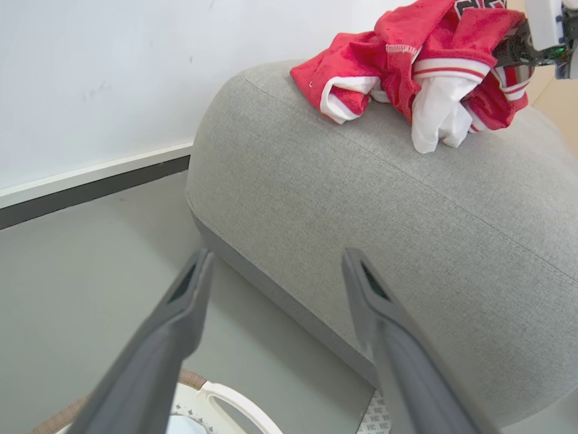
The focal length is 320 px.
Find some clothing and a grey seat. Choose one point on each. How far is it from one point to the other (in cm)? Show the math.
Clothing: pixel (415, 64), depth ≈ 32.1 cm
Grey seat: pixel (473, 221), depth ≈ 31.0 cm
Offset in the image plane ≈ 17.1 cm
Depth offset = 32.1 − 31.0 = 1.1 cm
Distance = √(offset in the image plane² + depth offset²) = √(17.1² + 1.1²) = 17.1 cm
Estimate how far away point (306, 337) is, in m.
0.532
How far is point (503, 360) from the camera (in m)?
0.312
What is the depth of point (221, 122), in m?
0.417
